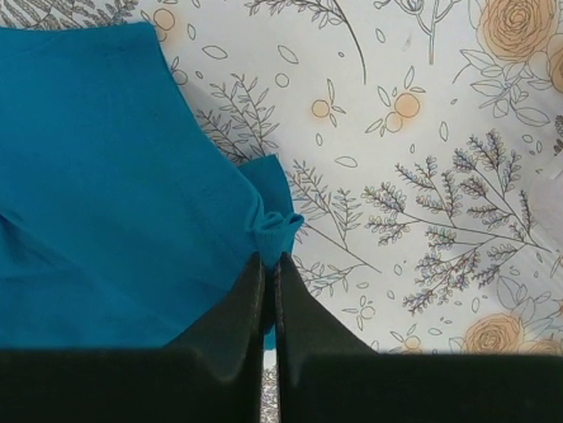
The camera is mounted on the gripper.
Tell me how far into the scene the teal t-shirt @ x=60, y=168 sits, measured from the camera. Answer in mm. 203
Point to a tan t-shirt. tan t-shirt not found
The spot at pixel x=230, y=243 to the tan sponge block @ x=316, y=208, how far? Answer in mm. no tan sponge block in this image
